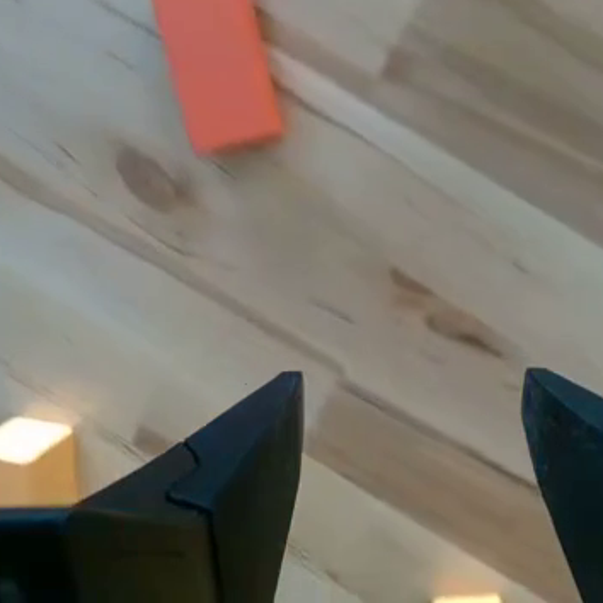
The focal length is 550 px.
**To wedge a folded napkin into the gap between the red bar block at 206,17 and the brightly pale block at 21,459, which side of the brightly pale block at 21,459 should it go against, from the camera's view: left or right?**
right

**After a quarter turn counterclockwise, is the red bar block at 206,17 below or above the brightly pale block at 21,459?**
above

